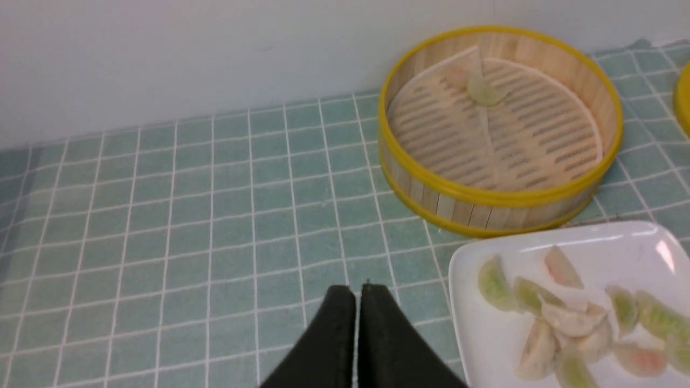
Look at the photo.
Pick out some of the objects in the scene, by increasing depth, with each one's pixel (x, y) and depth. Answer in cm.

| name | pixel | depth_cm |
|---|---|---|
| white dumpling | [537, 359] | 42.3 |
| white dumpling | [640, 361] | 42.4 |
| white dumpling | [570, 322] | 42.4 |
| white dumpling | [594, 347] | 43.0 |
| green dumpling | [660, 320] | 44.2 |
| green dumpling | [625, 305] | 45.7 |
| green dumpling | [493, 285] | 45.9 |
| green dumpling | [527, 293] | 46.1 |
| white plate | [633, 256] | 48.9 |
| yellow round object | [450, 205] | 49.6 |
| bamboo steamer basket | [530, 161] | 54.0 |

